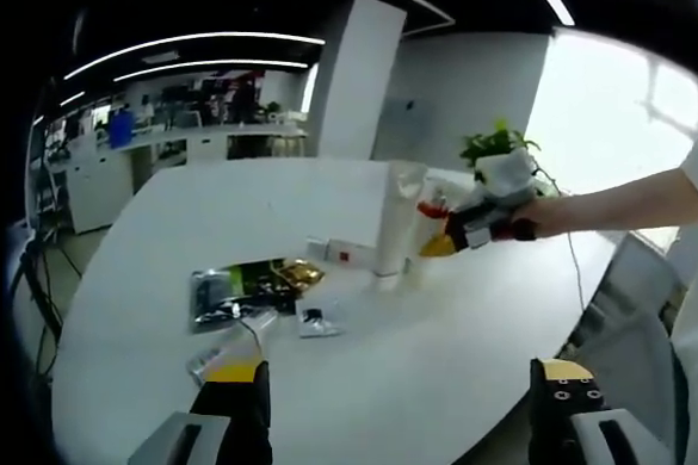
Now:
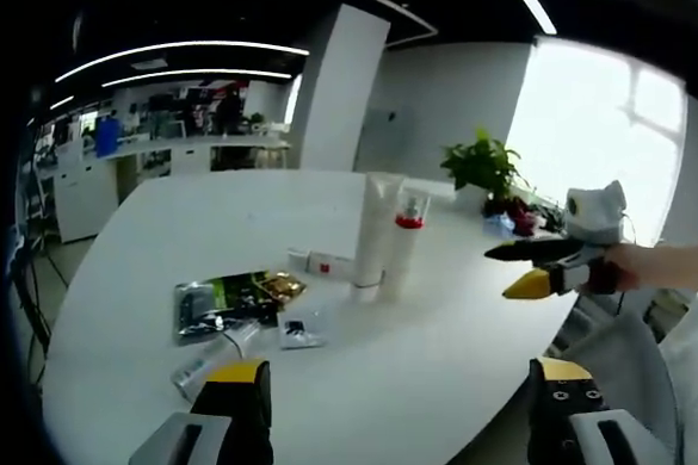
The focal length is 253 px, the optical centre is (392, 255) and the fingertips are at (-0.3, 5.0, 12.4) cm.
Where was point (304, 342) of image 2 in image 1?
[322, 331]
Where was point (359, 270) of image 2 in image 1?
[380, 258]
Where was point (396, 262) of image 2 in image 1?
[418, 251]
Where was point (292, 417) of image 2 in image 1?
[304, 409]
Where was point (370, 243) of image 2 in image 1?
[391, 232]
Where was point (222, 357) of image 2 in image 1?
[238, 345]
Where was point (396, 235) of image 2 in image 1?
[418, 224]
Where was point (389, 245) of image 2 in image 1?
[410, 233]
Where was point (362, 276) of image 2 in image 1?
[382, 264]
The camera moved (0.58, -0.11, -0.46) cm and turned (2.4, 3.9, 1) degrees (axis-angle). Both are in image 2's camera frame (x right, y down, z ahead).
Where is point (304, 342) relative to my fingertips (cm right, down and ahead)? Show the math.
Match in image 1: (322, 331)
Lens distortion: small
Without the rotation = (322, 331) rotated by (-2.4, -3.9, -1) degrees = (303, 346)
Shift in y = 346 − 342 = 4 px, too small to triangulate
Estimated depth ≈ 26.8 cm
Right of the camera ≈ -10.2 cm
Down from the camera ≈ 10.1 cm
Offset = (right, down, depth) − fingertips = (-10.2, 10.1, 26.8) − (-0.3, 5.0, 12.4) = (-9.9, 5.1, 14.4) cm
Between the fingers? no
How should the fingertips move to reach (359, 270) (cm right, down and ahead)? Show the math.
Match in image 1: (380, 258)
Lens distortion: small
Without the rotation = (380, 258) rotated by (-2.4, -3.9, -1) degrees = (363, 269)
Shift in x = 363 − 359 = 4 px, too small to triangulate
Estimated depth ≈ 33.3 cm
Right of the camera = (x − centre x) × depth ÷ focal length = (359 − 392) × 33.3 ÷ 253 = -4.3 cm
Down from the camera = (y − centre y) × depth ÷ focal length = (270 − 255) × 33.3 ÷ 253 = 2.0 cm
Offset = (right, down, depth) − fingertips = (-4.3, 2.0, 33.3) − (-0.3, 5.0, 12.4) = (-4.0, -3.0, 20.9) cm
Between the fingers? no
